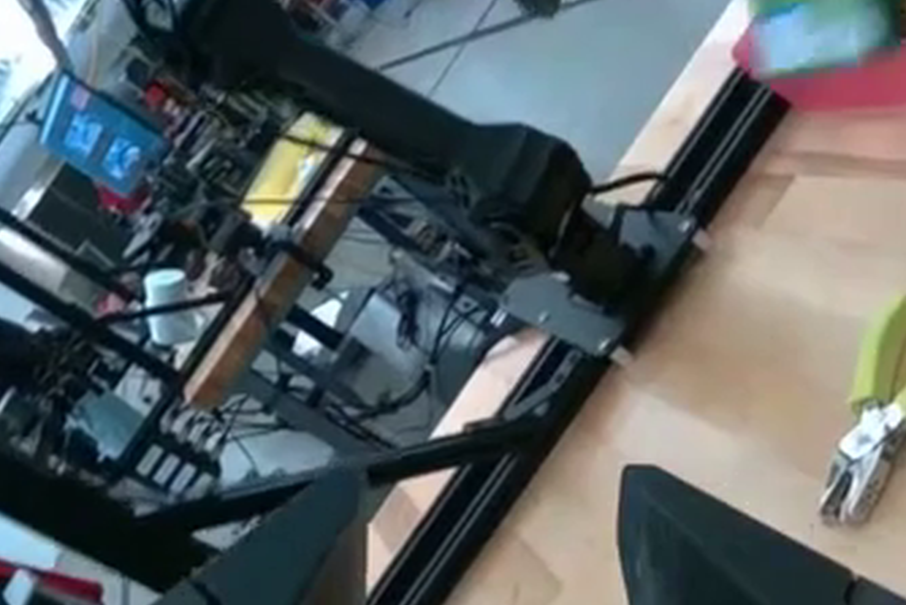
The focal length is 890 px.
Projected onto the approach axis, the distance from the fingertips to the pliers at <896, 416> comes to 0.294 m.
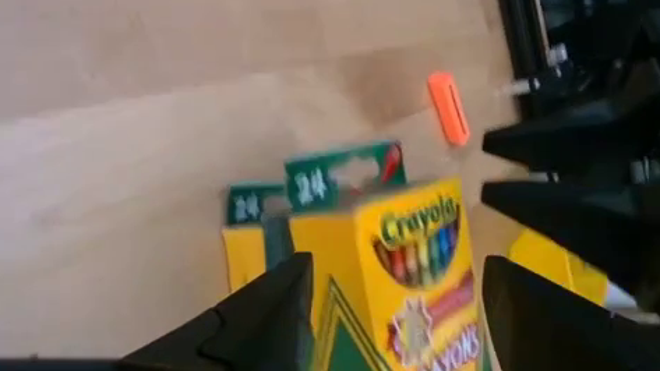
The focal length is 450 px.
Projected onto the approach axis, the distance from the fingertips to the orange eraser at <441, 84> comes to 0.256 m.
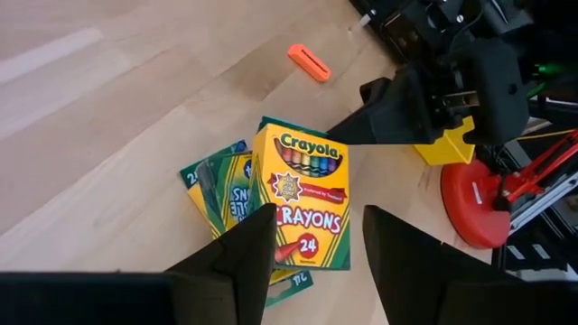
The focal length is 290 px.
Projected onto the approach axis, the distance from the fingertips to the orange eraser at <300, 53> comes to 0.290 m.
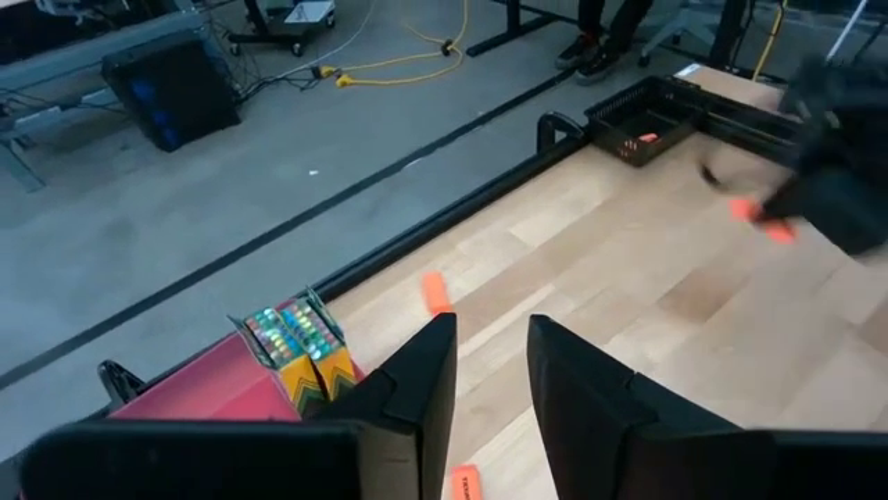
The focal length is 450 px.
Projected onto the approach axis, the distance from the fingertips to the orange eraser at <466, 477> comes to 0.193 m.
